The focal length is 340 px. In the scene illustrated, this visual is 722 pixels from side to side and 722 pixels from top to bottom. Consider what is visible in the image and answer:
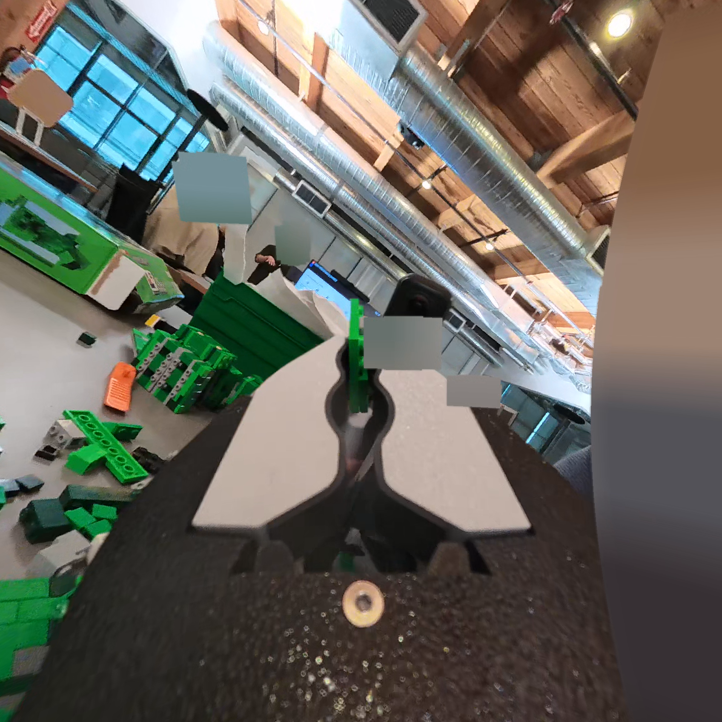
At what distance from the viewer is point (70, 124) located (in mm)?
4787

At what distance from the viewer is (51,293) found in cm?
36.7

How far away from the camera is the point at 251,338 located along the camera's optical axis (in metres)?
0.510

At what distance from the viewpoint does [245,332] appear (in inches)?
19.92

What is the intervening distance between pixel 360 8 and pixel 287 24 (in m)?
2.198

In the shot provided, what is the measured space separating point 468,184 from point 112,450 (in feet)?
10.933

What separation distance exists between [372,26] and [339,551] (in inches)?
116.83

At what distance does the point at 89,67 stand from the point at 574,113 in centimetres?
604.5

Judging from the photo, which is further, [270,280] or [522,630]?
[270,280]

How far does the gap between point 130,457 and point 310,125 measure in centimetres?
512.6

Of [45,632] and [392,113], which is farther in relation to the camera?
[392,113]

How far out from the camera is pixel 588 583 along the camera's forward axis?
2.19 inches

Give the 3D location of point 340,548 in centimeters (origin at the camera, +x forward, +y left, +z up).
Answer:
(19.6, 1.2, -10.8)

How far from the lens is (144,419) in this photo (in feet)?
0.870

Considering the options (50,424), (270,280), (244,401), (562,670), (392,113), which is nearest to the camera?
(562,670)

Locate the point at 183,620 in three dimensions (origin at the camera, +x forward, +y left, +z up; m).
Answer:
(0.047, 0.025, -0.036)

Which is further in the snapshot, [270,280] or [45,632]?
[270,280]

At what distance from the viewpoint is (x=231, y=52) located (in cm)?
406.1

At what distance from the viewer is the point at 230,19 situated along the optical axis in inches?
165.90

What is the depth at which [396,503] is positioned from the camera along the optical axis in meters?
0.069

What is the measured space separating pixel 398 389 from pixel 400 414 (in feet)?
0.036

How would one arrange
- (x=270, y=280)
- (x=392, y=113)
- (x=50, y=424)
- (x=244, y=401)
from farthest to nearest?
1. (x=392, y=113)
2. (x=270, y=280)
3. (x=50, y=424)
4. (x=244, y=401)

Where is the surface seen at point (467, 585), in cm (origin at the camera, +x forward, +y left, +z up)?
(5.1, -1.6, -3.4)
